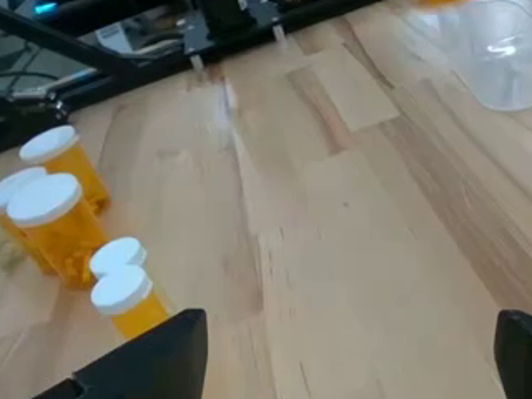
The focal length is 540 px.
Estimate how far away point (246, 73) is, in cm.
60.3
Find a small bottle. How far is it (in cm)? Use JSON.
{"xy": [123, 298], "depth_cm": 23.8}
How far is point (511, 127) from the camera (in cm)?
36.5
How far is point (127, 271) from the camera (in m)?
0.248
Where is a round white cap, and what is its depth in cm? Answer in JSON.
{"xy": [57, 140], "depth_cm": 40.8}
